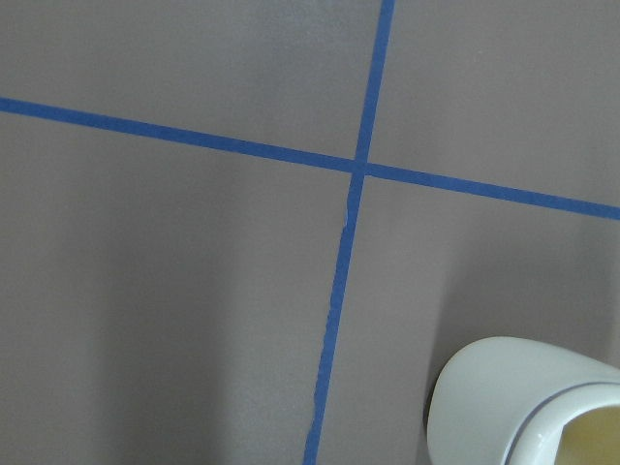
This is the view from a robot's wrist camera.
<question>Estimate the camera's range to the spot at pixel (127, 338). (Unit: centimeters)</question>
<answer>33.2</answer>
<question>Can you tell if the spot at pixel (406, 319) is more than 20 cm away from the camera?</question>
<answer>yes</answer>
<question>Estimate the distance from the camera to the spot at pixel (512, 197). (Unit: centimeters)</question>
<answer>34.9</answer>
